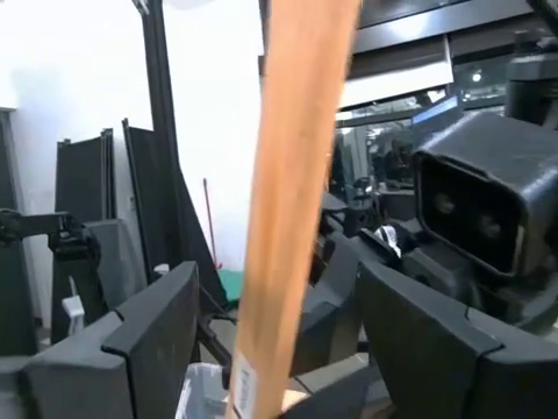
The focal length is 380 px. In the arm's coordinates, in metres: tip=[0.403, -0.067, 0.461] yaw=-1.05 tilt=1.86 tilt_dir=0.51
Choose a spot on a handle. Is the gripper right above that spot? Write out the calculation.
Handle: at (293, 199)
Going straight down, the gripper lands at: (288, 365)
Gap right in the image ≈ 0.000 m
Gap up in the image ≈ -0.023 m (measured in the arm's xy plane; from this camera angle, the point appears above the landing spot)
Image right, in the arm's axes = (cos(yaw), sin(yaw)) = (cos(-1.05), sin(-1.05)) = (0.498, -0.867)
Image up, in the arm's axes = (-sin(yaw), cos(yaw)) = (0.867, 0.498)
Move = gap right · image right + gap up · image up = 0.000 · (0.498, -0.867) + (-0.023) · (0.867, 0.498) = (-0.020, -0.011) m
Goal = tip + move = (0.403, -0.067) + (-0.020, -0.011) = (0.383, -0.078) m
Length of the move = √((-0.020)² + (-0.011)²) = 0.023 m
Lined up (within 0.02 m)? 0.023 ≥ 0.02, so no
